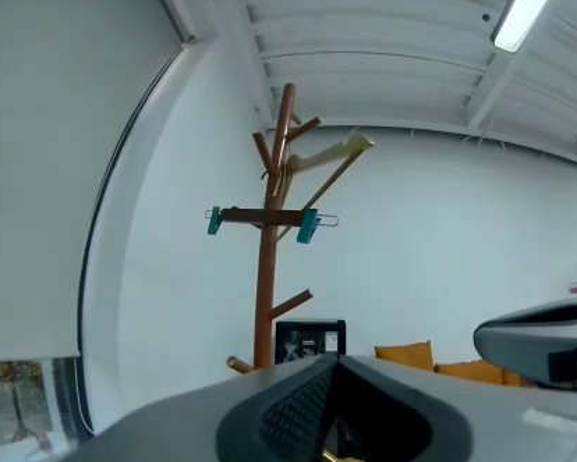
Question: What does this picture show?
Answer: A low, wide-angle view past a gripper shows a wooden coat stand with hangers on it against a white wall, with orange-yellow cushions to the right and a window blind to the left.

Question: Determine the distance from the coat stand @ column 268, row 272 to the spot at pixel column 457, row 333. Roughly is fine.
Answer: 158 centimeters

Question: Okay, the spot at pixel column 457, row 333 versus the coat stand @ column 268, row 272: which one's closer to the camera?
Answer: the coat stand @ column 268, row 272

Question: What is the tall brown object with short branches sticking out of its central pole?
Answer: A wooden coat stand

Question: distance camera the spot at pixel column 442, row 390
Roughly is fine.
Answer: 5 centimeters

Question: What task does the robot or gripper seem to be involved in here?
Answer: Handling clothes hangers

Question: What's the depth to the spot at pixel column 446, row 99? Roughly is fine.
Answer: 145 centimeters

